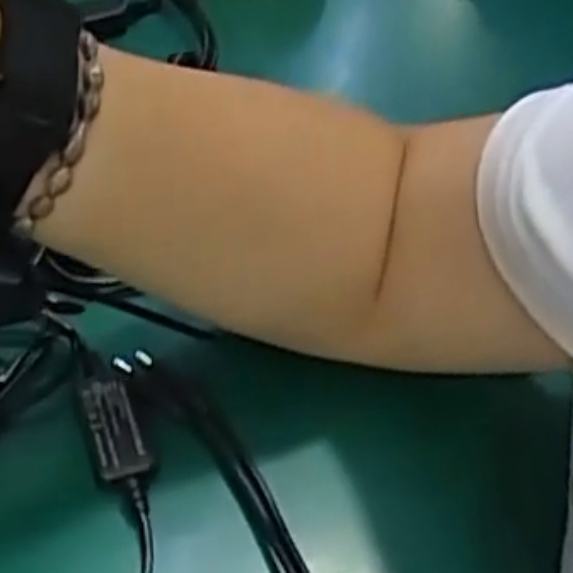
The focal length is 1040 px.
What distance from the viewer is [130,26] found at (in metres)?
0.53

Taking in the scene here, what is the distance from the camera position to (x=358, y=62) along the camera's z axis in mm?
649

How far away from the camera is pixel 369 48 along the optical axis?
0.65 meters

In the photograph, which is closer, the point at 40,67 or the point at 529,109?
the point at 40,67

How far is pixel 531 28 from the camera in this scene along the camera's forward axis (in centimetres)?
72.9

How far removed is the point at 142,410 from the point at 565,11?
492 mm

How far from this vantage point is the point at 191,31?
0.55m

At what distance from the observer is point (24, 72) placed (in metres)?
0.26

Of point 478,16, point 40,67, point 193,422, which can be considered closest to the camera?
point 40,67

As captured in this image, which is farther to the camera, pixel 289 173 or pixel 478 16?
pixel 478 16

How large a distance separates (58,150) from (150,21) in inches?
11.33

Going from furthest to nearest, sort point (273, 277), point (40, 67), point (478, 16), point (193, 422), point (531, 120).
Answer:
point (478, 16) > point (193, 422) > point (273, 277) > point (531, 120) > point (40, 67)

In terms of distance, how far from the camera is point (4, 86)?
9.88 inches

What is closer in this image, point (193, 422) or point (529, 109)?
point (529, 109)

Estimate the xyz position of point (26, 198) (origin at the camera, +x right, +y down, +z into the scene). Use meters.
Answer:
(-0.069, -0.023, 0.273)

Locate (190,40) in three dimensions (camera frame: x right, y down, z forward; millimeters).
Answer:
(-51, -131, 551)

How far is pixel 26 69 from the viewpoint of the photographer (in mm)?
260

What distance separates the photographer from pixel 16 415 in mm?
369

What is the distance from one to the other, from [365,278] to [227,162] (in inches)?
2.59

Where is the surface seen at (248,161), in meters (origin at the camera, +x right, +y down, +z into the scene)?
(-0.012, -0.040, 0.331)

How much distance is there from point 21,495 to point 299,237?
136mm

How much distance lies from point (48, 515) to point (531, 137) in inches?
8.25

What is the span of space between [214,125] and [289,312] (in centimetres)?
7.1
